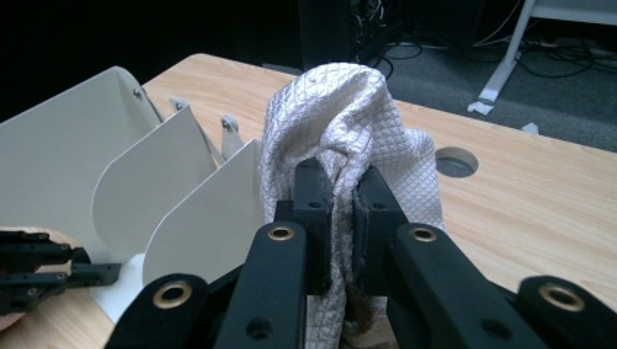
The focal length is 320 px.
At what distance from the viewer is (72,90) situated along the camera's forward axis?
0.766 ft

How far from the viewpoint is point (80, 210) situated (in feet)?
0.880

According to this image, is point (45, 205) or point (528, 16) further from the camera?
point (528, 16)

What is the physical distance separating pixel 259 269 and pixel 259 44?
63.44 inches

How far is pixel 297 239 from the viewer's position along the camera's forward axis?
69 mm

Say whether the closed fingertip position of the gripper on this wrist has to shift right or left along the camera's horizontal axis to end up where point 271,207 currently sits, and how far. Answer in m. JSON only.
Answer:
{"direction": "left", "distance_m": 0.022}

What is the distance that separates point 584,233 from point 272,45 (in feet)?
4.883

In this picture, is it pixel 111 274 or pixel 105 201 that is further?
pixel 111 274

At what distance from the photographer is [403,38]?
1.871m

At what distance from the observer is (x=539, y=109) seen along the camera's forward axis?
1.304m

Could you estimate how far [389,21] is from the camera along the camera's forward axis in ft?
5.736

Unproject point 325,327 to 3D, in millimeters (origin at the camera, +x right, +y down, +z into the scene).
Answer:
(5, 43, 88)

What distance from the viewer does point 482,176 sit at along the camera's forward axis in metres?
0.338

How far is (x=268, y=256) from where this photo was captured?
6.4cm

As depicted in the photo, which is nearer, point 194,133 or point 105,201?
point 105,201

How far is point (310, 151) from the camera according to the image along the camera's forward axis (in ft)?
0.367

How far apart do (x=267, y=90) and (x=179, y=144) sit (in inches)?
12.06

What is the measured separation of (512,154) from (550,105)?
4.163ft

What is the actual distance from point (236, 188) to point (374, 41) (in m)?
1.715

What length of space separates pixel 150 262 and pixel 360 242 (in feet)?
0.418

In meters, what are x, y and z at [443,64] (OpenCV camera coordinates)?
(0.703, -0.570, 1.635)

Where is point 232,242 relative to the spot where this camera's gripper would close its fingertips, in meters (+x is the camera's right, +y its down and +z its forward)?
(-0.057, 0.037, 0.089)

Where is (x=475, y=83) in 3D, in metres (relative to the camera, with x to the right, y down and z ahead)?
(0.791, -0.429, 1.487)

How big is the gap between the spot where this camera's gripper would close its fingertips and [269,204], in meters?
0.023

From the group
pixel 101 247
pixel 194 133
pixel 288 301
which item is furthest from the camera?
pixel 101 247

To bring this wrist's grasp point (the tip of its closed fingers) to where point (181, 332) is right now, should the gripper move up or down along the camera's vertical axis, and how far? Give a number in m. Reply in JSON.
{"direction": "down", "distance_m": 0.019}

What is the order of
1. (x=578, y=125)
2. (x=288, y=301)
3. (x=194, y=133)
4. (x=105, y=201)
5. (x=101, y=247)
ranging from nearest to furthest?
(x=288, y=301), (x=105, y=201), (x=194, y=133), (x=101, y=247), (x=578, y=125)
